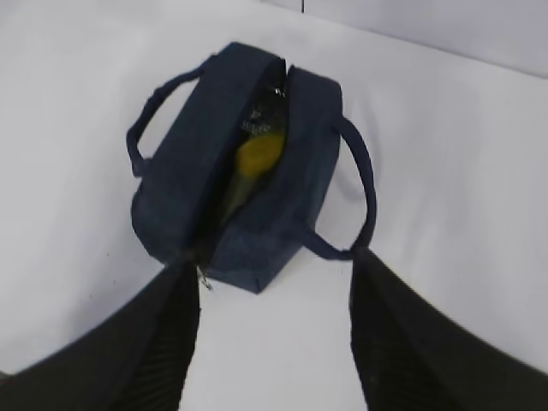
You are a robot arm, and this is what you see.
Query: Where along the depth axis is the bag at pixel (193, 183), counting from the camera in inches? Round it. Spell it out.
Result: Fourteen inches.
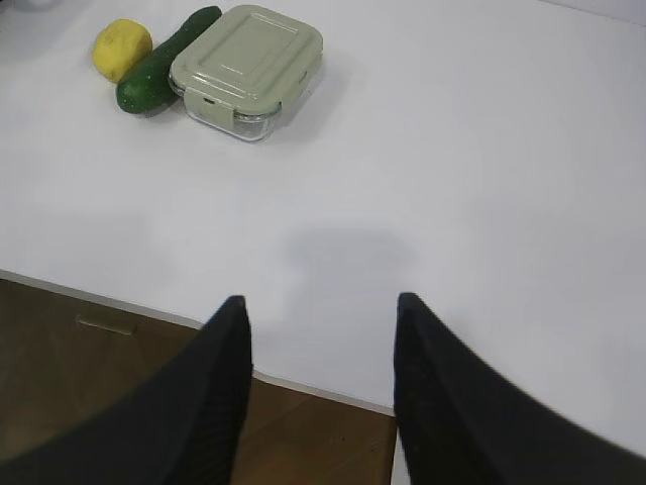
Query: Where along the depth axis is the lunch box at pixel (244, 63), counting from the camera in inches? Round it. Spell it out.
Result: Seventeen inches.
